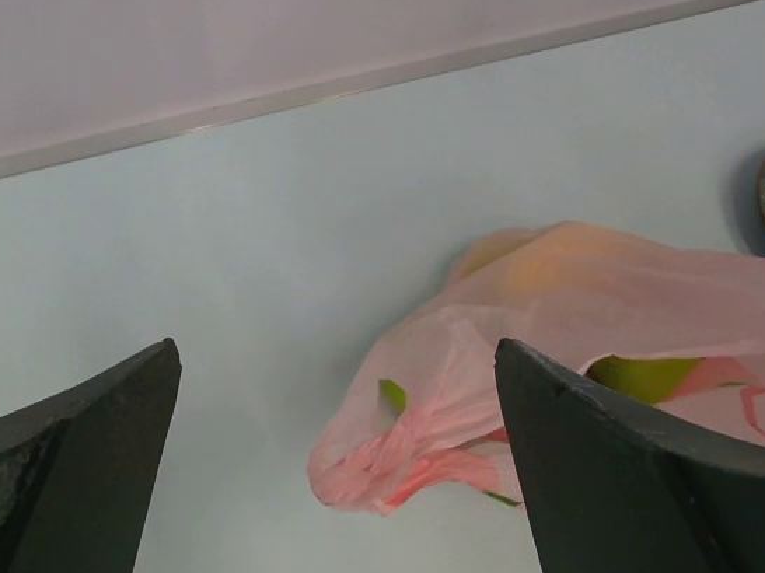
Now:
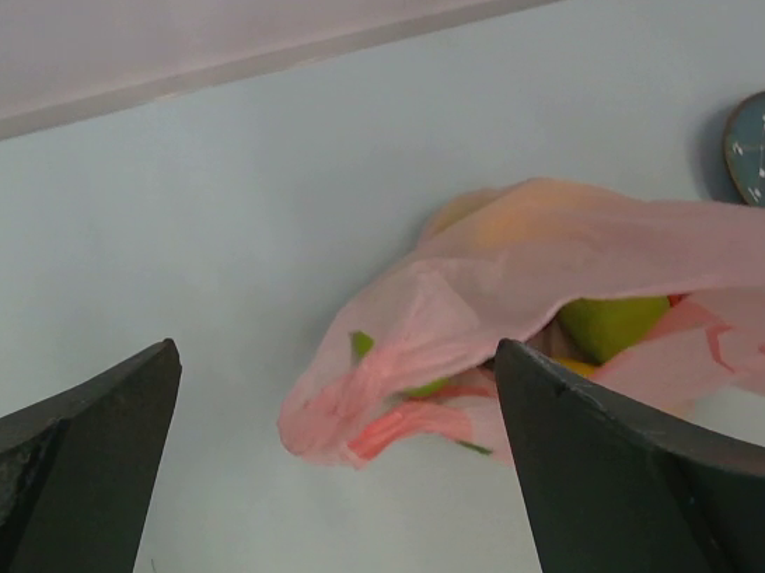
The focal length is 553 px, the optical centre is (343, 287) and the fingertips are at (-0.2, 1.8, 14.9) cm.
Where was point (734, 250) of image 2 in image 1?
out of view
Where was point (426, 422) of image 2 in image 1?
[453, 470]
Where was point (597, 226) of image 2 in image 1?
[628, 277]
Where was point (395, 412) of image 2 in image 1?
[422, 459]
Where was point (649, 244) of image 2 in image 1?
[682, 298]
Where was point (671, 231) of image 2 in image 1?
[705, 285]
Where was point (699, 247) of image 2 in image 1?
[734, 303]
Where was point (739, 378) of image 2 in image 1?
out of view
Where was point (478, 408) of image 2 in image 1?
[504, 456]
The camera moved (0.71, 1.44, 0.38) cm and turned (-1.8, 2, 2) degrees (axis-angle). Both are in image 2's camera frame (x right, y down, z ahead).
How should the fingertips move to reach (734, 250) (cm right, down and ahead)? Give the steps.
In image 1: out of view, so can't triangulate
Estimated depth: about 29.4 cm
Right of the camera: about 21.1 cm
Down from the camera: about -2.0 cm
From the fingertips = (right, down, depth) - fingertips = (21.1, -2.0, 29.4) - (-0.2, 1.8, 14.9) = (21.3, -3.8, 14.5) cm
Is that point where the fingertips would close? no
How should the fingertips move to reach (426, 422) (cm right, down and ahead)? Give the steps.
In image 1: (453, 470)
Lens distortion: small
With the camera's turn undone = (453, 470) rotated by (1.8, -2, -2) degrees = (438, 446)
Disparity in y = 446 - 422 = 24 px
Pixels from centre = 446 - 287 = 159 px
Depth = (focal length * move down - pixels from centre * move ahead) / disparity = (553 * 1.44 - 159 * 0.38) / 24 = (796.32 - 60.42) / 24 = 735.9 / 24 = 30.7 cm
Right of the camera = (x - centre x) * depth / focal length = (426 - 343) * 30.7 / 553 = 4.6 cm
Down from the camera = (y - centre y) * depth / focal length = (422 - 287) * 30.7 / 553 = 7.5 cm
From the fingertips = (right, down, depth) - fingertips = (4.6, 7.5, 30.7) - (-0.2, 1.8, 14.9) = (4.8, 5.7, 15.8) cm
Is that point where the fingertips would close? no
